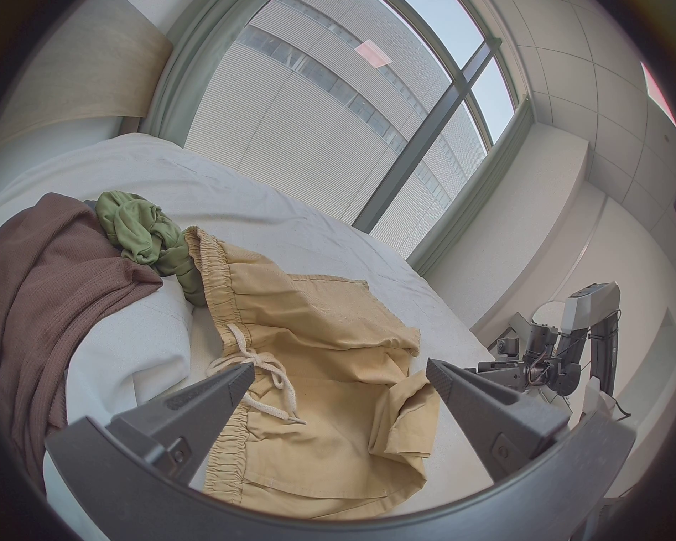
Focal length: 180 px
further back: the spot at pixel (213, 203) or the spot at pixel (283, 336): the spot at pixel (213, 203)
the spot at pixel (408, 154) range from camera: 1250 mm
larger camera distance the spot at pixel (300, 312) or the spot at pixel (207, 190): the spot at pixel (207, 190)
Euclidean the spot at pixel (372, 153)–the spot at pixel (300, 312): 1419 mm
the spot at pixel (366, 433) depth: 175 mm
